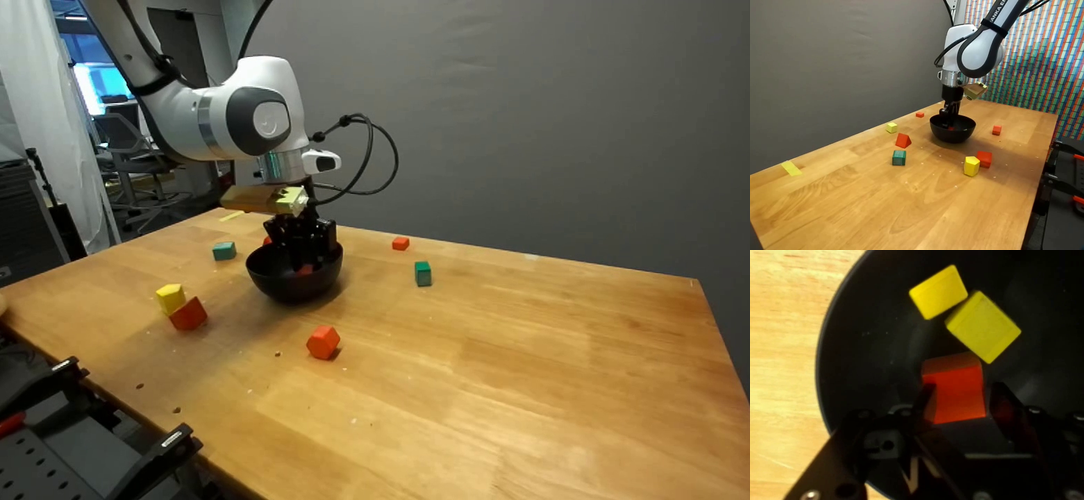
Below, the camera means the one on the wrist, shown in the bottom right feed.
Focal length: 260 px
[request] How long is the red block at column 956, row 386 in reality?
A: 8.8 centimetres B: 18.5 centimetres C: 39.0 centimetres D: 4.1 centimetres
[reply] D: 4.1 centimetres
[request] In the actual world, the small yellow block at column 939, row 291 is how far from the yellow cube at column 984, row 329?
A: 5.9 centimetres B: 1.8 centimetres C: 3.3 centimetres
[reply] C: 3.3 centimetres
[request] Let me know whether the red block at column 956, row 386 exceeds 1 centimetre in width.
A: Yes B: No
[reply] A: Yes
